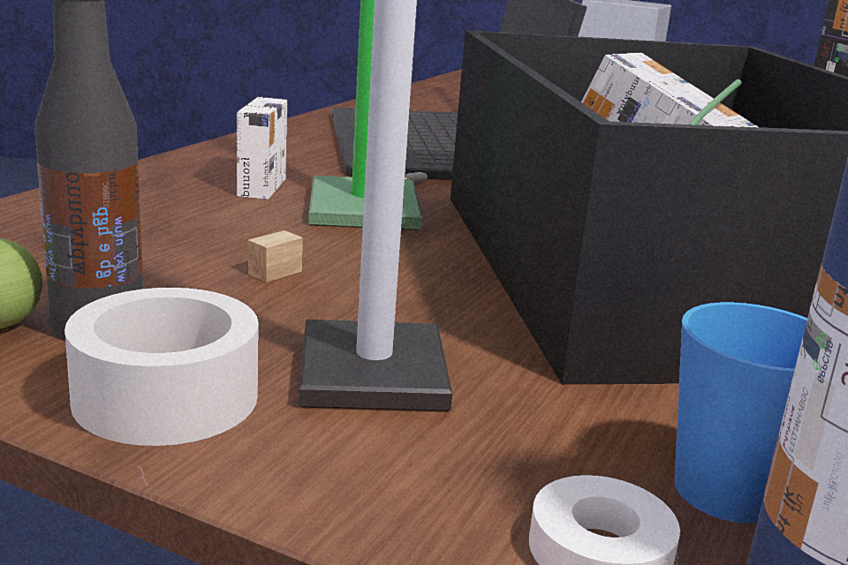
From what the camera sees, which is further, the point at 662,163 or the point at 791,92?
the point at 791,92

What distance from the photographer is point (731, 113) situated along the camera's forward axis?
822 millimetres

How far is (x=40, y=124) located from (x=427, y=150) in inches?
23.33

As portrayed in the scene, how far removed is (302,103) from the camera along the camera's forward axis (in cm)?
414.4

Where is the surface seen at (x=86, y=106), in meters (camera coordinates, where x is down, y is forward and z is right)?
(-0.104, 0.560, -0.200)

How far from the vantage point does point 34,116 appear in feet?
14.03

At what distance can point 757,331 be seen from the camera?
51.0cm

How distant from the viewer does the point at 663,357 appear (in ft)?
2.01

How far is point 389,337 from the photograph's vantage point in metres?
0.59

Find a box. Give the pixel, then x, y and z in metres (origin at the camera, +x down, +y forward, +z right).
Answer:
[261, 147], at (-0.129, 0.906, -0.155)

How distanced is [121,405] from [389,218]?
0.18 metres

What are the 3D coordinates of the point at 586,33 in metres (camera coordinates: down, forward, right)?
(-0.941, 3.565, 0.615)

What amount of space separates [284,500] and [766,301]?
13.20 inches

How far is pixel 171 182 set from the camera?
3.135ft

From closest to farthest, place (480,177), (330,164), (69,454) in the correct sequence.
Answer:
1. (69,454)
2. (480,177)
3. (330,164)

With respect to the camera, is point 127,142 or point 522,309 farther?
point 522,309

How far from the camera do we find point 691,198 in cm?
57.2

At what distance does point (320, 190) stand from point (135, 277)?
1.064ft
